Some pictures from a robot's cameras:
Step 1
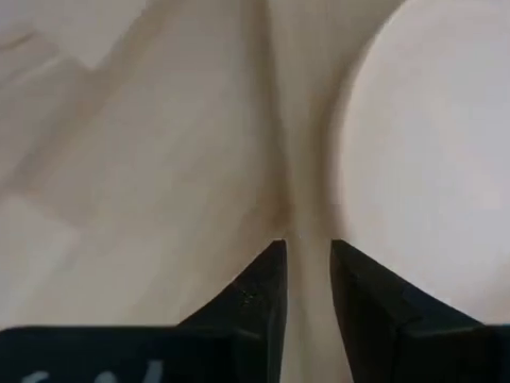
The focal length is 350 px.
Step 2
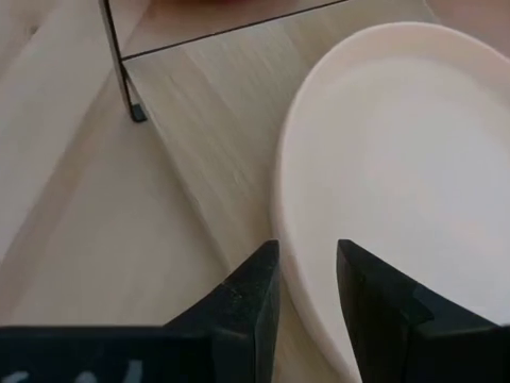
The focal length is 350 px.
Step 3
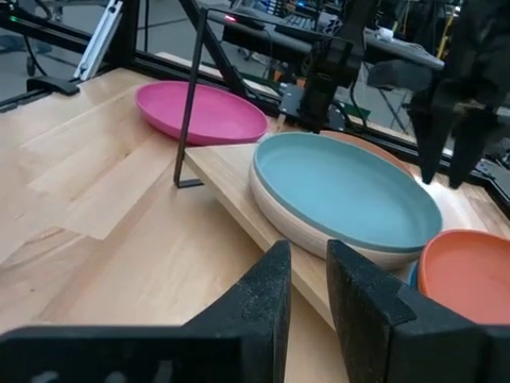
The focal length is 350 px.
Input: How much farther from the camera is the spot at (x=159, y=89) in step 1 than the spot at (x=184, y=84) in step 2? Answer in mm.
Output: 46 millimeters
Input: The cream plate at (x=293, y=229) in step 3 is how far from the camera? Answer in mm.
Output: 265 millimeters
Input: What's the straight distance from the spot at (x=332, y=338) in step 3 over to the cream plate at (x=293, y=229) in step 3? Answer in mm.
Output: 93 millimeters
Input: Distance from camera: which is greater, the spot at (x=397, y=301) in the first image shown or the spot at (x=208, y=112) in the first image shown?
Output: the spot at (x=208, y=112) in the first image shown
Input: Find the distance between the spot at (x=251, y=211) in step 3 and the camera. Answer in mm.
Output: 298 millimeters
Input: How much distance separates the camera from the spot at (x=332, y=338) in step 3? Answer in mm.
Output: 267 millimeters
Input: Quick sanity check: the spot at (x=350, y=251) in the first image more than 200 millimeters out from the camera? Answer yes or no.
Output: no
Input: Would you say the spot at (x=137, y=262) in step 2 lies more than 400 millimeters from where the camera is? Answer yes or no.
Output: no
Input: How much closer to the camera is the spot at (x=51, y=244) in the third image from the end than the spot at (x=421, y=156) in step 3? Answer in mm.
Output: 112 millimeters
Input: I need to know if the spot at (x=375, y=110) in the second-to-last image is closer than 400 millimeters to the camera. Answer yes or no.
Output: yes
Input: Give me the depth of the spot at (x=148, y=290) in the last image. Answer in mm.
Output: 264 millimeters
